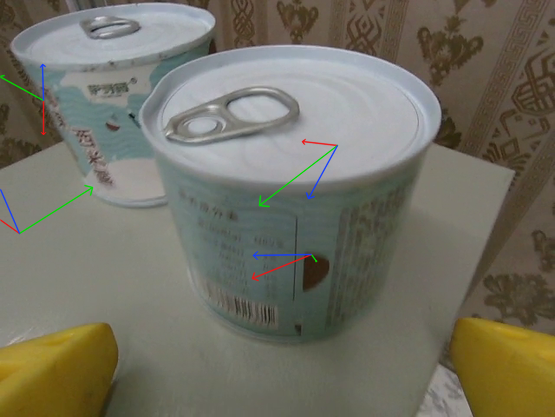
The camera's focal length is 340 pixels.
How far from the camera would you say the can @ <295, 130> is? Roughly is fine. About 77 mm
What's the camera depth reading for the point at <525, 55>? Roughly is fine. About 230 mm
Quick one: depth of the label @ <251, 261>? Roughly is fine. About 79 mm
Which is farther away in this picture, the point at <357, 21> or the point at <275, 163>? The point at <357, 21>
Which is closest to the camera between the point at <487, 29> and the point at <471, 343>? The point at <471, 343>
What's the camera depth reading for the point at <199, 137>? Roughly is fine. About 75 mm
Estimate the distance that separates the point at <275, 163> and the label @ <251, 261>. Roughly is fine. About 24 mm
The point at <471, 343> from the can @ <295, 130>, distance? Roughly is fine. About 69 mm
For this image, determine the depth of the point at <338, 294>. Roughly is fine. About 89 mm
